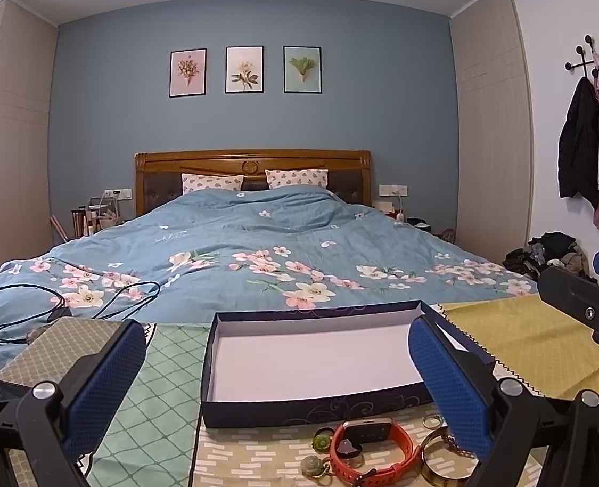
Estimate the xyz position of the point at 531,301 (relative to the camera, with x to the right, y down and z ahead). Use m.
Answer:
(0.436, 0.113, 0.495)

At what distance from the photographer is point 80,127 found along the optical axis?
7.201 feet

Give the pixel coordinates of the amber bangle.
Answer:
(435, 467)

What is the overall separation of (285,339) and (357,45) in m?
2.621

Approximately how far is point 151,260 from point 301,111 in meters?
1.813

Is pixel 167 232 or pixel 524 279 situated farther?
pixel 167 232

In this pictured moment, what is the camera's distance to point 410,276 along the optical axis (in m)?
0.969

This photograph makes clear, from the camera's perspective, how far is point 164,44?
2.140 meters

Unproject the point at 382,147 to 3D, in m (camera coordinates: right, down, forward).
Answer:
(0.678, -0.766, 2.513)

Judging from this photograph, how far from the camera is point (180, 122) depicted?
2.302 meters

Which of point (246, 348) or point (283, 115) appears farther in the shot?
point (283, 115)

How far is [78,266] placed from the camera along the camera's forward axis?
0.931 metres

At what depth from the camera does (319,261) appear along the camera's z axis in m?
1.069

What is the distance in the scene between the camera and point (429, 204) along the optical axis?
2662 mm

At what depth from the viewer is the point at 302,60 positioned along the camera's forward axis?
2298 mm

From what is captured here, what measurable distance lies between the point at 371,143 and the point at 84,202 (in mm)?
2441

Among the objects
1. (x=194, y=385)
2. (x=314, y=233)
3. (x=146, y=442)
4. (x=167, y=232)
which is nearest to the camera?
(x=146, y=442)

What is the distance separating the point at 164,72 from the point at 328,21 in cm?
140.5
